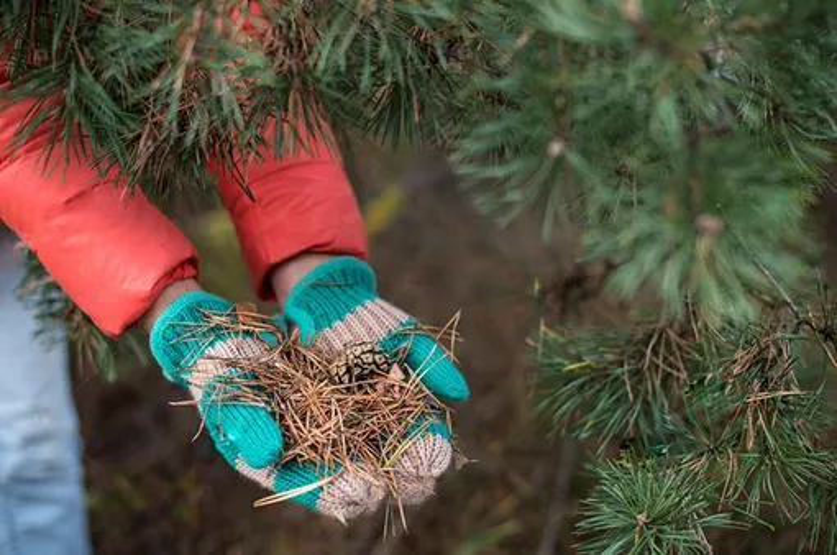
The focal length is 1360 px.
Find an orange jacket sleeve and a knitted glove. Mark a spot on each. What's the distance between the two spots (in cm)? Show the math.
Orange jacket sleeve: at (292, 210), depth ~ 108.0 cm
Knitted glove: at (383, 324), depth ~ 103.6 cm
Gap across the image ~ 11.5 cm
Depth gap = 108.0 - 103.6 = 4.4 cm
Distance = sqrt(gap across the image**2 + depth gap**2) = sqrt(11.5**2 + 4.4**2) = 12.3 cm
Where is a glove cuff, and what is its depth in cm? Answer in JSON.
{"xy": [184, 332], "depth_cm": 101.2}
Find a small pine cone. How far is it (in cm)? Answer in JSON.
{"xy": [360, 363], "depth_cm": 100.2}
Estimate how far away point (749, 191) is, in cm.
73.1
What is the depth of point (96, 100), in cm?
88.9
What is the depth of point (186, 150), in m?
0.932
